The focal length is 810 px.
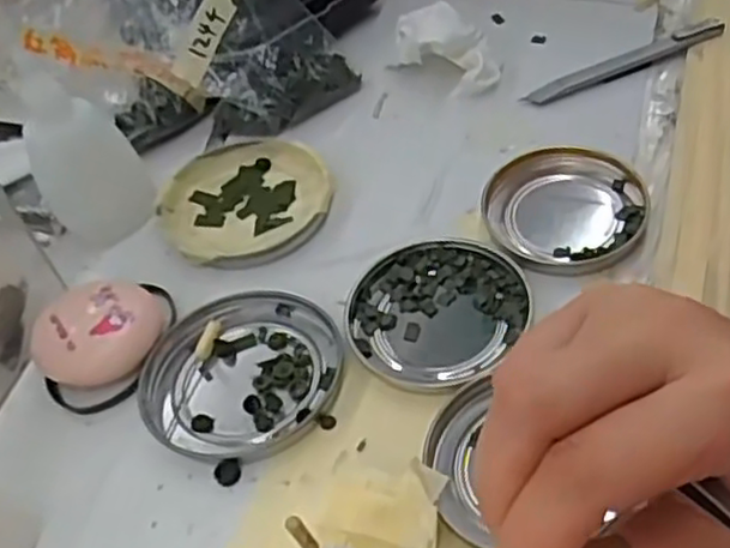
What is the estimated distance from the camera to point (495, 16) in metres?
0.505

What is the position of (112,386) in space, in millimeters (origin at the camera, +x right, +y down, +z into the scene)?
(-98, 47, 363)

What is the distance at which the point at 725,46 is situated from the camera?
0.446 m

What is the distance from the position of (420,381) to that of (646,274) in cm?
11.5

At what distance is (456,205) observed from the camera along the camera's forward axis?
408 mm

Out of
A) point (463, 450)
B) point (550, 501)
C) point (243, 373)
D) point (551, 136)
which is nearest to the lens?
point (550, 501)

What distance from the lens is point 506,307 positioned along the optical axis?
1.162 ft

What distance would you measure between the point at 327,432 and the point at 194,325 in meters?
0.082

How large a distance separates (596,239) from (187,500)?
20.7 centimetres

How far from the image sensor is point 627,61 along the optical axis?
0.452 metres

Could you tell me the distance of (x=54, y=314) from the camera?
1.215 ft

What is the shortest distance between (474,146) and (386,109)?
59 millimetres

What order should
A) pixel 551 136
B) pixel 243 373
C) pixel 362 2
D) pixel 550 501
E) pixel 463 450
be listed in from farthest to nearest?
pixel 362 2, pixel 551 136, pixel 243 373, pixel 463 450, pixel 550 501

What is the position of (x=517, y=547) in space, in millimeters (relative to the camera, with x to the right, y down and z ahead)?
(34, 60, 174)

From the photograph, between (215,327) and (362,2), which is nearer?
(215,327)

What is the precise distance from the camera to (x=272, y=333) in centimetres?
37.1

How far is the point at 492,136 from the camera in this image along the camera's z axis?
0.431 m

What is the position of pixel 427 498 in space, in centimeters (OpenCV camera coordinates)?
(2.2, 7.5, 27.2)

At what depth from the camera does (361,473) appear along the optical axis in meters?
0.288

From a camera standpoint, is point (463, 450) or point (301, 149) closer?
point (463, 450)

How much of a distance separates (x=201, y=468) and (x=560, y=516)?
196mm

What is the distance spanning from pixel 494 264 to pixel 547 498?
20.7cm
